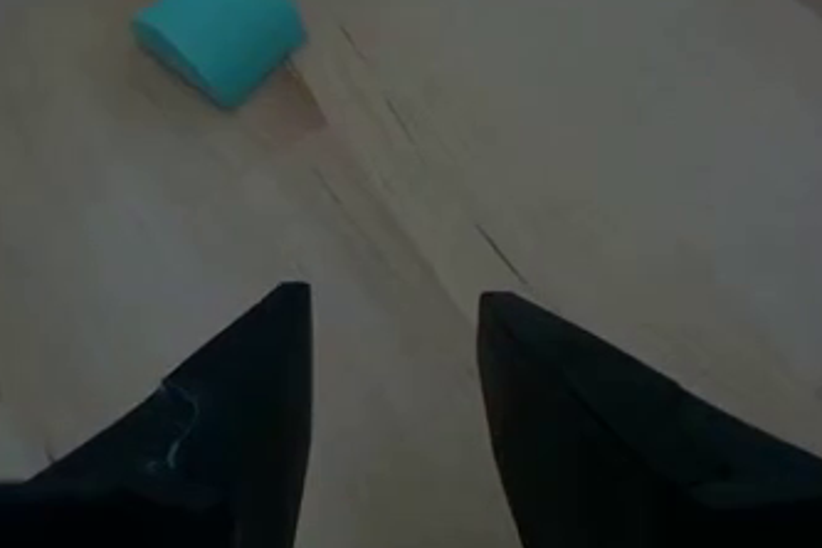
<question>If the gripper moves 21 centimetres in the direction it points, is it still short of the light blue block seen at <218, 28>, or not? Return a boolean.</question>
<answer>False</answer>
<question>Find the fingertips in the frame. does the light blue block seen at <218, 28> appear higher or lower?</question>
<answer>Higher</answer>
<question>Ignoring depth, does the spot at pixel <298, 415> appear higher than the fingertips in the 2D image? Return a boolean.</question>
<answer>False</answer>
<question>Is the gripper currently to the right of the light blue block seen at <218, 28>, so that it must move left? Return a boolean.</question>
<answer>True</answer>
